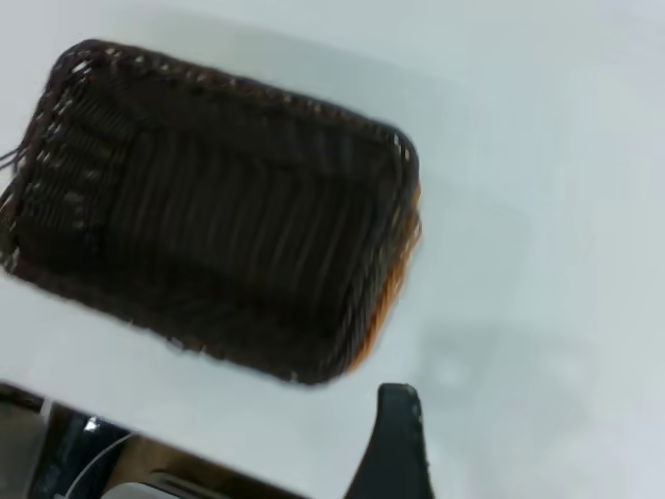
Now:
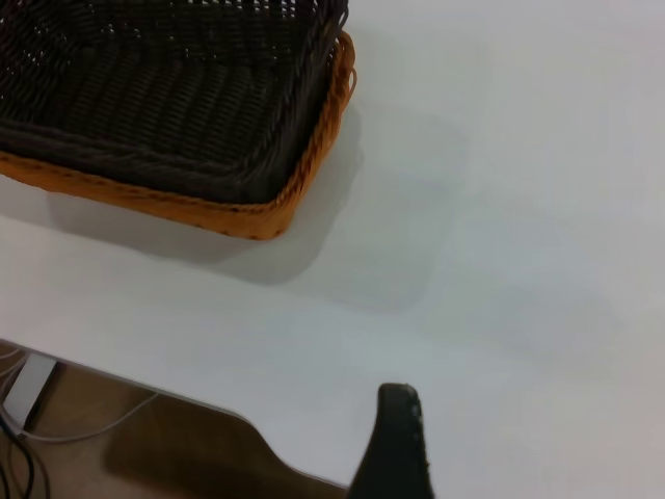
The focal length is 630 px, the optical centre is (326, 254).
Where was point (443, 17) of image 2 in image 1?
[509, 95]
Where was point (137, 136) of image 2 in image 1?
[202, 242]
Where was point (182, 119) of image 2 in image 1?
[243, 224]
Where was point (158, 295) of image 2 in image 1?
[232, 401]
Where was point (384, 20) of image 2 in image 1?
[446, 97]
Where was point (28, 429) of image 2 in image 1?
hidden
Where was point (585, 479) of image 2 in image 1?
out of view
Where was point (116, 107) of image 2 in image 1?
[180, 207]
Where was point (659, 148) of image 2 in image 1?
out of view
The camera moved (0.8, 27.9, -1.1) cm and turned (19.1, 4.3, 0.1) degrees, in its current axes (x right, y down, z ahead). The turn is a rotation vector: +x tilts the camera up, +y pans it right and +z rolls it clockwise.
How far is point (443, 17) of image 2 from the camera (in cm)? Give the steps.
Match in image 1: (509, 95)
Lens distortion: small
With the camera's turn undone = (509, 95) rotated by (-19.1, -4.3, -0.1) degrees = (454, 309)
Shift in y = 309 - 17 = 292 px
Pixels from centre = 309 - 254 = 55 px
Depth = (focal length * move down - pixels from centre * move ahead) / shift = (630 * 27.9 - 55 * (-1.1)) / 292 = (17577 - (-60.5)) / 292 = 17637.5 / 292 = 60.4 cm
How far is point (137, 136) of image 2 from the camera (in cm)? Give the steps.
Match in image 1: (202, 242)
Lens distortion: small
With the camera's turn undone = (202, 242) rotated by (-19.1, -4.3, -0.1) degrees = (144, 461)
Shift in y = 461 - 136 = 325 px
Pixels from centre = 461 - 254 = 207 px
Depth = (focal length * move down - pixels from centre * move ahead) / shift = (630 * 27.9 - 207 * (-1.1)) / 325 = (17577 - (-227.7)) / 325 = 17804.7 / 325 = 54.8 cm
